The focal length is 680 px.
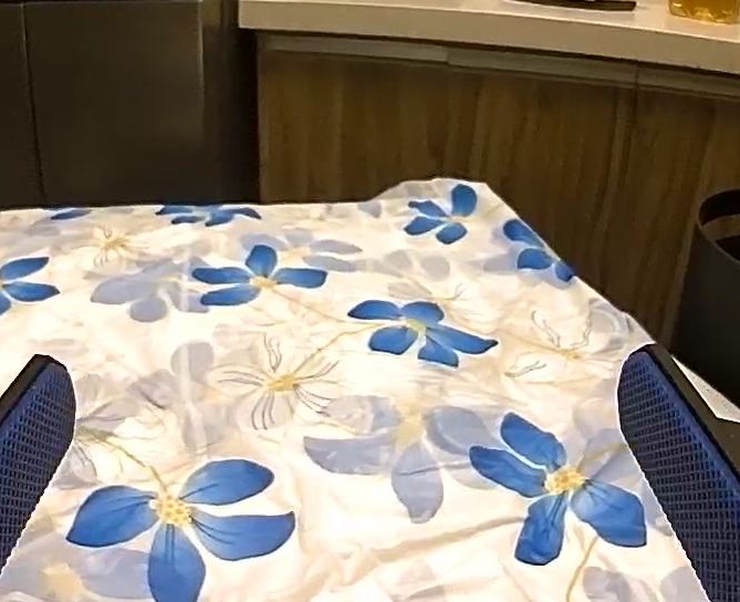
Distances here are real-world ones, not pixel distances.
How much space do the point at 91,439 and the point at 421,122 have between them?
0.807 metres

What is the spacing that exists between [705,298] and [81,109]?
0.982 metres

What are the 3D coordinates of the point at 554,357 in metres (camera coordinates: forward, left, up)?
(0.443, -0.123, -0.041)

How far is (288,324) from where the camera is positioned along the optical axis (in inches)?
17.80

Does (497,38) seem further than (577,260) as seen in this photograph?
No

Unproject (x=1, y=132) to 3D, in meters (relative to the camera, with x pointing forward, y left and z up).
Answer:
(1.094, 0.688, 0.290)

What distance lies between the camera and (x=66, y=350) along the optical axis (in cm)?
40.6

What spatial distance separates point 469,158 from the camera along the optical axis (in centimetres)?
103.6

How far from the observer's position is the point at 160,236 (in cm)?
55.9

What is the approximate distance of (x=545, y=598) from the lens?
0.929ft

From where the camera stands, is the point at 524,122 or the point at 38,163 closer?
the point at 524,122

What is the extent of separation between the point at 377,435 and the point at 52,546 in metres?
0.178

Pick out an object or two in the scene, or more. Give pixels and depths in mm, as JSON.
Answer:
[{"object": "floral cloth", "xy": [245, 354], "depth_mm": 419}]

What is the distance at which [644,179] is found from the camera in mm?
979

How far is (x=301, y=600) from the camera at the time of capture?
10.83 inches

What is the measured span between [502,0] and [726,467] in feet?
3.913

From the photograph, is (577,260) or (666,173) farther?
(577,260)

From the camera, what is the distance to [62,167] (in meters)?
1.094
